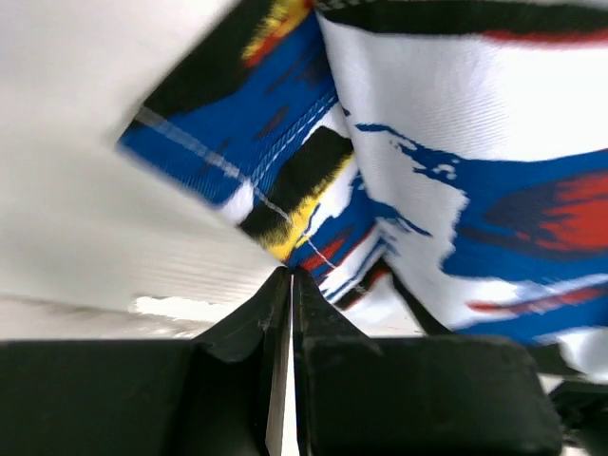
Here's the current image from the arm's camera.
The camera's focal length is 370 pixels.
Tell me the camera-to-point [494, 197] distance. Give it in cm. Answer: 10.8
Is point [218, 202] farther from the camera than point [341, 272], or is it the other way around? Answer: point [341, 272]
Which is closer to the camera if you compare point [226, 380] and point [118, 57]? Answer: point [226, 380]
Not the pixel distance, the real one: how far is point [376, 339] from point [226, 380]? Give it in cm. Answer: 2.2
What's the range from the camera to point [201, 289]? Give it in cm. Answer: 17.4
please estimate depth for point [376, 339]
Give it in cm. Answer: 3.4
